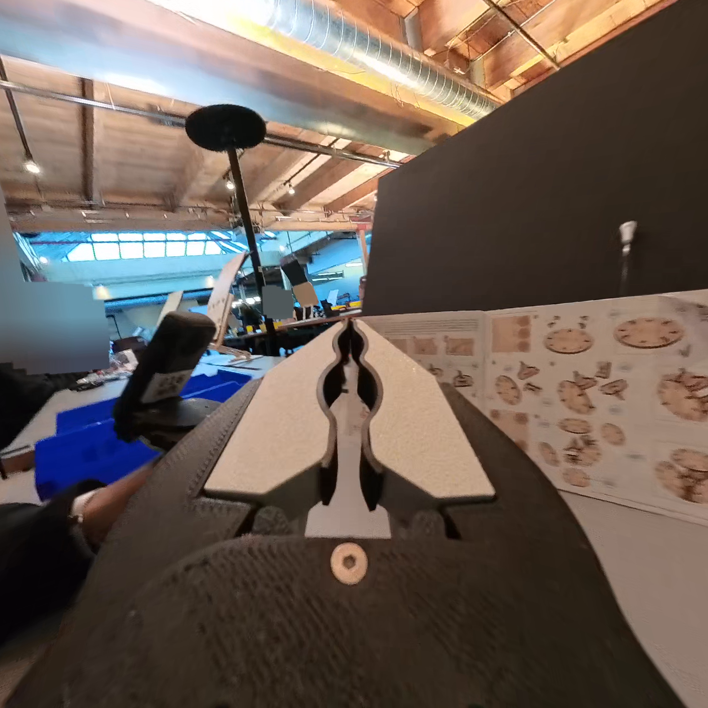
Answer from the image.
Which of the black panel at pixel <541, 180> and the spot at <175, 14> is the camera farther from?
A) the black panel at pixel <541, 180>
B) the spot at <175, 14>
B)
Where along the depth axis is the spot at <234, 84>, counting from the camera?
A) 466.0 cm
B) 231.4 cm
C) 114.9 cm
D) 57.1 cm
B)
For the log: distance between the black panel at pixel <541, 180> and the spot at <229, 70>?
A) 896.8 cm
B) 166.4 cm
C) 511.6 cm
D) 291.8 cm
D)
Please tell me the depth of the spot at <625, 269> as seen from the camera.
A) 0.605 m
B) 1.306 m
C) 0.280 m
C)
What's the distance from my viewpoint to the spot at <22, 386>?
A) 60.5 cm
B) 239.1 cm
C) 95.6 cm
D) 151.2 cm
D)
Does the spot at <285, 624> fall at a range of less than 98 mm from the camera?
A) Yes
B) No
A)
